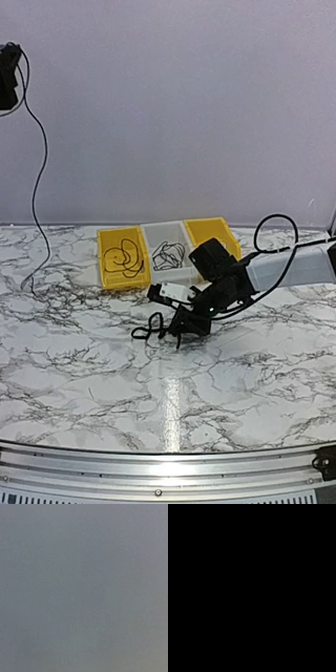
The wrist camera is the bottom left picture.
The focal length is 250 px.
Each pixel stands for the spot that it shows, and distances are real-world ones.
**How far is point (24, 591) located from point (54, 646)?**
Straight line: 153 mm.

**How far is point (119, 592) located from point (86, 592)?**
Straight line: 81 mm.

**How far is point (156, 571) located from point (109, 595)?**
Straight line: 134 mm.

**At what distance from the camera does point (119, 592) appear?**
I'd estimate 608 mm.

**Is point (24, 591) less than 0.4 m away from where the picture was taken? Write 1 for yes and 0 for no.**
0

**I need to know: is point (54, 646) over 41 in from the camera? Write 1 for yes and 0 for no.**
0

